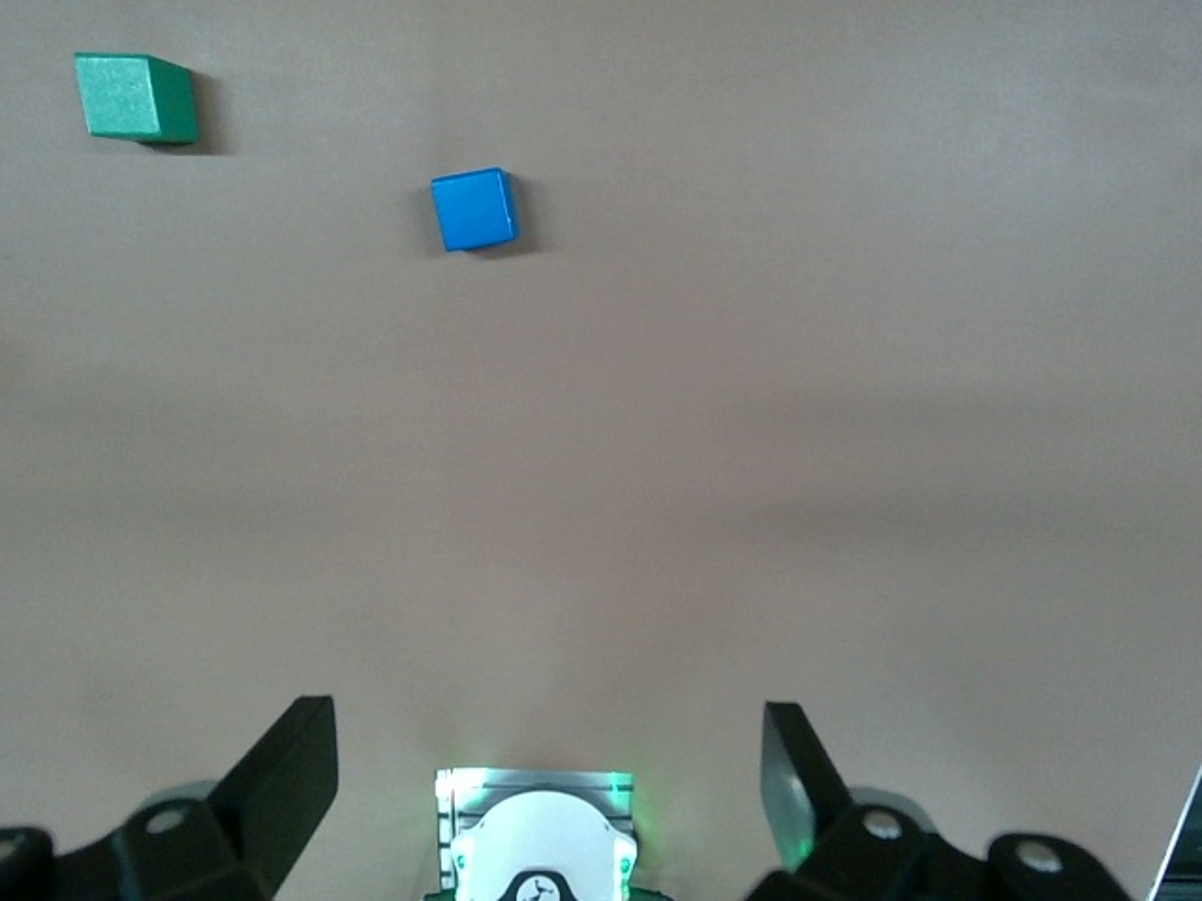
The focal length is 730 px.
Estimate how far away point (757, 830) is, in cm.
74.3
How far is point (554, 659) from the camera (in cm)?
67.5
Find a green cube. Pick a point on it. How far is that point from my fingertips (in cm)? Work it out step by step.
Where the fingertips would meet: pixel (557, 717), depth ≈ 16.4 cm
Green cube: pixel (132, 96), depth ≈ 47.8 cm
Forward = object depth − fingertip depth = 47.8 − 16.4 = 31.4 cm
Right of the fingertips ≈ -30.4 cm
Down from the fingertips ≈ -29.7 cm
Straight-line distance = √(forward² + right² + down²) = √(31.4² + (-30.4)² + (-29.7)²) = 52.8 cm
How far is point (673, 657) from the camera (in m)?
0.68
